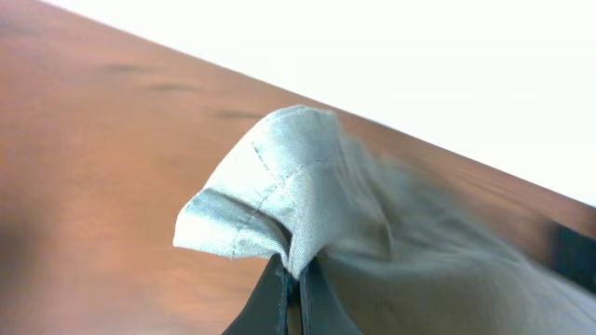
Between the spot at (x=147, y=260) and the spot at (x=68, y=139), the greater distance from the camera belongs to the spot at (x=68, y=139).
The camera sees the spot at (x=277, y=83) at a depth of 50 cm.
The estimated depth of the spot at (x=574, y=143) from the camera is 36 cm.
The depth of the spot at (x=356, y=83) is 43 cm.
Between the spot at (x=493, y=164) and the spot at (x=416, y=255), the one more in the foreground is the spot at (x=416, y=255).
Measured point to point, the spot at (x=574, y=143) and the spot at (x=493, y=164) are 9 cm apart.
